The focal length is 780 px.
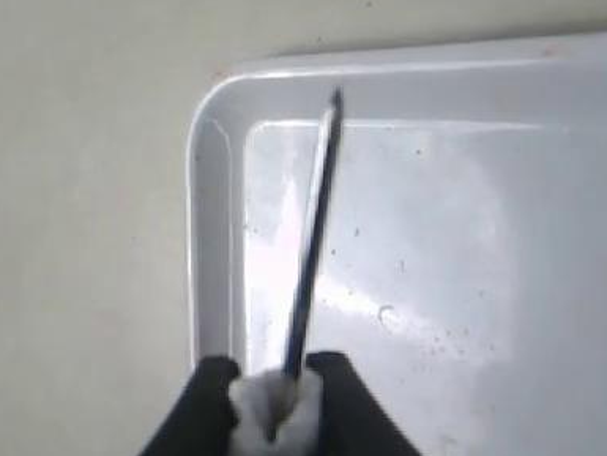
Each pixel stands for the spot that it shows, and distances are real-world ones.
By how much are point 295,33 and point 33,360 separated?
21.1cm

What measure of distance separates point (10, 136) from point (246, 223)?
15.5cm

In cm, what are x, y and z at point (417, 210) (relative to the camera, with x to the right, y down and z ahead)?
(3.0, -0.5, 20.5)

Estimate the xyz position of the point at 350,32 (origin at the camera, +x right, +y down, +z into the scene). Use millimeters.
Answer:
(13, -54, 214)

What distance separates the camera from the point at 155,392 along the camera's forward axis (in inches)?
11.54

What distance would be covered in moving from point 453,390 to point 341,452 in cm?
12.2

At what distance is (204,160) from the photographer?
0.248m

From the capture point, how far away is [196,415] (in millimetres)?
96

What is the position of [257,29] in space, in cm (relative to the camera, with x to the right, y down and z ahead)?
(-1.4, -6.1, 23.6)

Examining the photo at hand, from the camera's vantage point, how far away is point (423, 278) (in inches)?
8.11

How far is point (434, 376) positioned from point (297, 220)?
0.199 feet

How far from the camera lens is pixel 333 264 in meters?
0.226

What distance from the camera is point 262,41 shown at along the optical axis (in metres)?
0.236

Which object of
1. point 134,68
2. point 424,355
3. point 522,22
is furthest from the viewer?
point 134,68

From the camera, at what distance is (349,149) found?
0.217 m

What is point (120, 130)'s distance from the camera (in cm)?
28.9

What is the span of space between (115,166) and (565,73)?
179mm

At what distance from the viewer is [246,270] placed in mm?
250

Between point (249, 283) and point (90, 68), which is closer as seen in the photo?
point (249, 283)

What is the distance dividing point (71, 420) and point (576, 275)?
0.237m

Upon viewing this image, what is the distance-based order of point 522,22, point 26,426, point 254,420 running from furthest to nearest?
point 26,426, point 522,22, point 254,420

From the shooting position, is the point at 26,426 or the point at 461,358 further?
the point at 26,426
